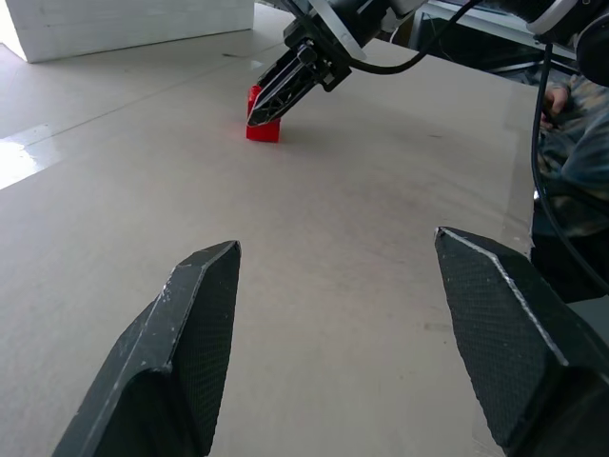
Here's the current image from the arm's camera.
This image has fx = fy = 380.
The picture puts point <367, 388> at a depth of 0.184 meters.
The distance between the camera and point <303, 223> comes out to 0.275 meters.
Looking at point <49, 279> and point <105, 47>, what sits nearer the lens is point <49, 279>.
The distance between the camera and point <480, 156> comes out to 0.396 meters.
